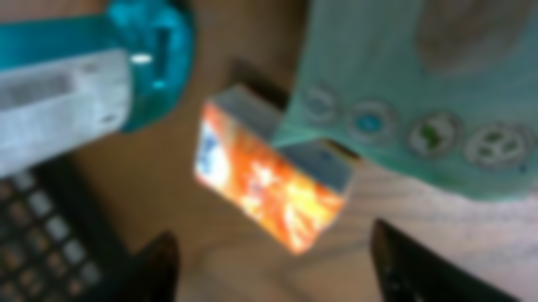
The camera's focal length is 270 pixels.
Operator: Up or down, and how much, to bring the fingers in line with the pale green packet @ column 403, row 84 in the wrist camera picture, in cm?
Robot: 5.8cm up
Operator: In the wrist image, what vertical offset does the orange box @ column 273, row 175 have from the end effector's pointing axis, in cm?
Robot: 1.3cm up
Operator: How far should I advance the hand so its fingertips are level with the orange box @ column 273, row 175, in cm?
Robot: about 2.8cm
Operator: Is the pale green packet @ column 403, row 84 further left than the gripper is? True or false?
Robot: false
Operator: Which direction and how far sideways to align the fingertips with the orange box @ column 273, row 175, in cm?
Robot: 0.3cm right
